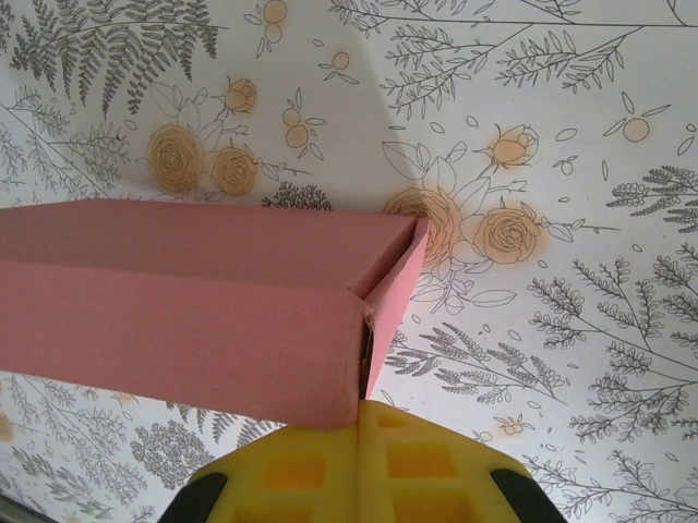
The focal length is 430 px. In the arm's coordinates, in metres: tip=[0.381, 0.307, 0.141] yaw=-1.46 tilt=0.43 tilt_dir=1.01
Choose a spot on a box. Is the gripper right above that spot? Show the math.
Box: at (176, 316)
Going straight down, the gripper lands at: (441, 290)
Offset right in the image ≈ -0.034 m
Offset up in the image ≈ 0.025 m, after correcting for the viewing angle (in raw pixels, the point is below the landing spot)
Image right, in the arm's axes = (cos(yaw), sin(yaw)) = (cos(-1.46), sin(-1.46)) = (0.111, -0.994)
Image up, in the arm's axes = (-sin(yaw), cos(yaw)) = (0.994, 0.111)
Move = offset right · image right + offset up · image up = -0.034 · (0.111, -0.994) + 0.025 · (0.994, 0.111) = (0.021, 0.037) m
New position = tip + move = (0.381, 0.307) + (0.021, 0.037) = (0.402, 0.344) m
Length of the move = √(0.021² + 0.037²) = 0.043 m
Lined up (within 0.02 m)? 0.043 ≥ 0.02, so no
